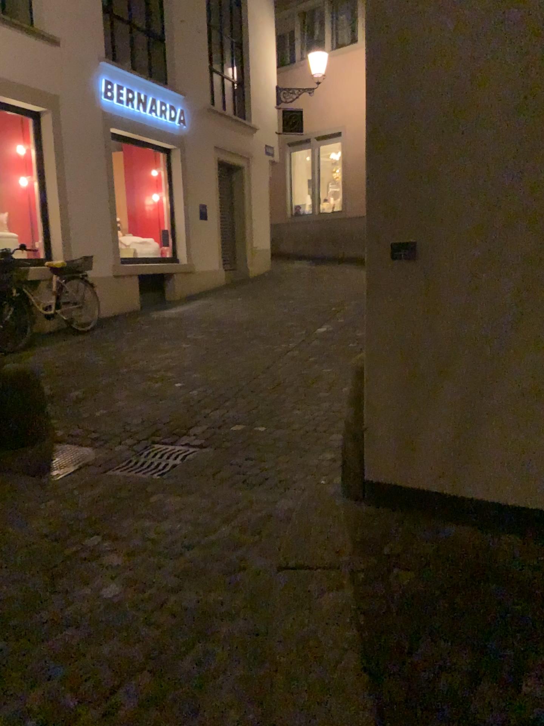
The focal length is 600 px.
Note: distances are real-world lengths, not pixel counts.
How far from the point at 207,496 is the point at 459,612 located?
1.52 metres

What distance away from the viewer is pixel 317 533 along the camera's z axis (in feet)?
8.55

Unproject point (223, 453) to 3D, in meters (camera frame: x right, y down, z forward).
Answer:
(-0.29, 0.61, 3.76)

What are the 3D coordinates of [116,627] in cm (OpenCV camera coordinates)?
(-54, 95, 211)

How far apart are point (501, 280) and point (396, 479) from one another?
98cm

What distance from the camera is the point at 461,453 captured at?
256 cm

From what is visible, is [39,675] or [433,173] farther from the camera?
[433,173]

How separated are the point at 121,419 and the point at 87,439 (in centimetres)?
39

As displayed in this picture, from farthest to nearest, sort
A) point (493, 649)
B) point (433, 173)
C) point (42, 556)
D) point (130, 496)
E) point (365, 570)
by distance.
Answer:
point (130, 496)
point (42, 556)
point (433, 173)
point (365, 570)
point (493, 649)

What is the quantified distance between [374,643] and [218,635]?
533mm

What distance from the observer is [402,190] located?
8.22ft

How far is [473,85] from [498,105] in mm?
131

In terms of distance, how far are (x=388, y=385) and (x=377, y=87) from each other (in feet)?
4.11

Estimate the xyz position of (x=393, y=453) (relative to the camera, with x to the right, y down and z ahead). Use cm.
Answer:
(55, 44, 271)

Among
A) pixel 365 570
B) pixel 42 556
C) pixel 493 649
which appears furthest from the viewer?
pixel 42 556

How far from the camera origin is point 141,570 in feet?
8.09

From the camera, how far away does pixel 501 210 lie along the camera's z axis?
2324mm

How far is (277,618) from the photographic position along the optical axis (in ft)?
6.74

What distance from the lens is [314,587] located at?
221cm

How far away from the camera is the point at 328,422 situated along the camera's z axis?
13.7ft

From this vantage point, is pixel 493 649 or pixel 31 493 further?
pixel 31 493

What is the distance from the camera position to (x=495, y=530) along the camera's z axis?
2488mm

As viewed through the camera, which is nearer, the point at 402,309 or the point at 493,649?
the point at 493,649
